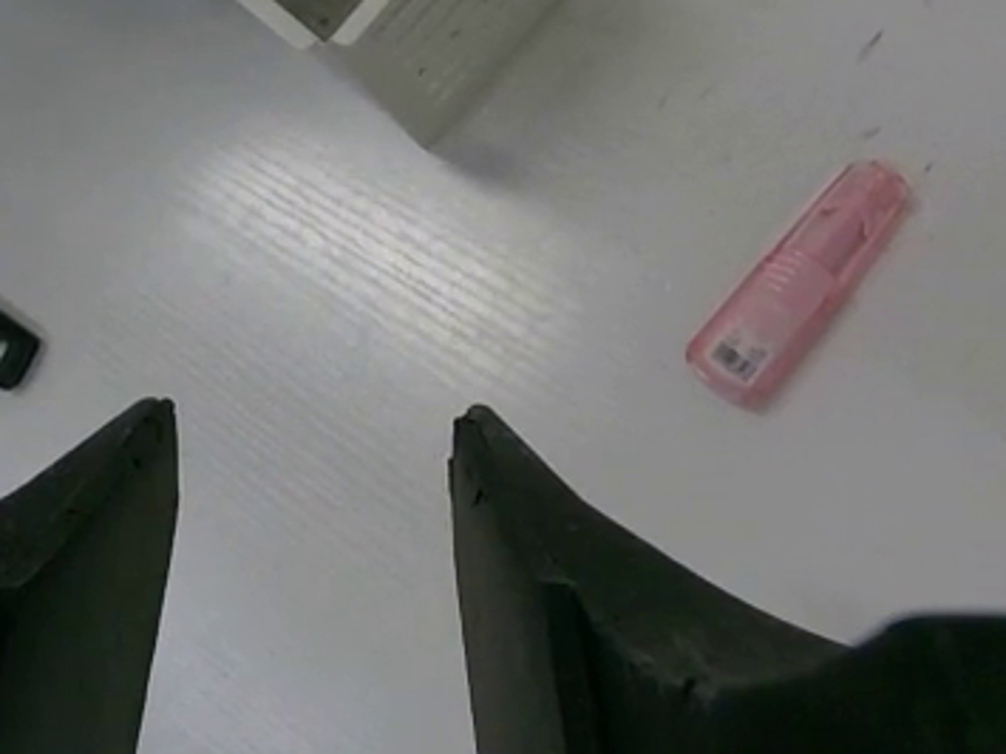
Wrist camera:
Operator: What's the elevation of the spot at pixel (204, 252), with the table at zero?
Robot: 0.0 inches
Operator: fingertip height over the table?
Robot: 8.9 inches
